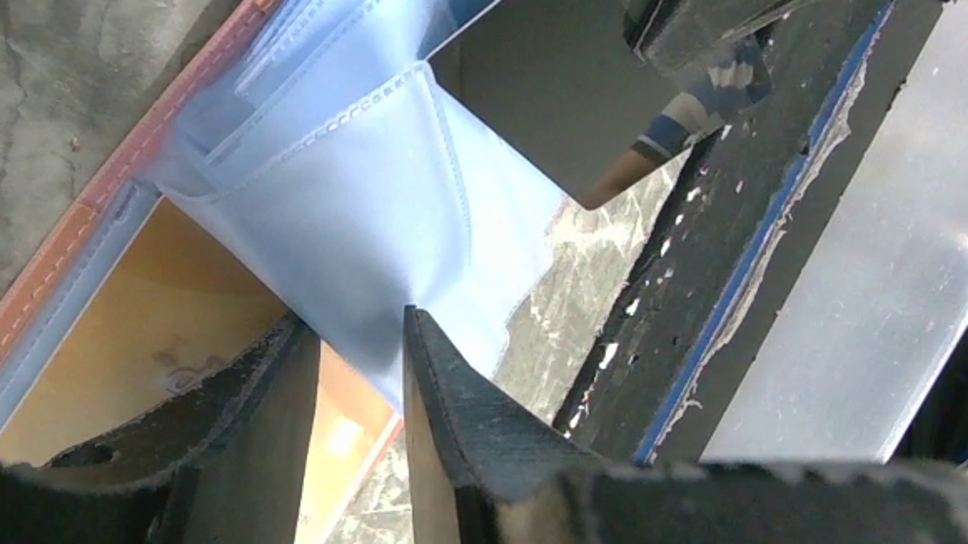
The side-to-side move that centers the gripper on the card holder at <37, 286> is 0.051 meters to the left.
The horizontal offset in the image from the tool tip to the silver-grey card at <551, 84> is 0.040 meters to the right.
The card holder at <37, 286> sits 0.119 meters from the camera.
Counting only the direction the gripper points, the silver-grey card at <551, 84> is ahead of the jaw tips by 0.036 meters.
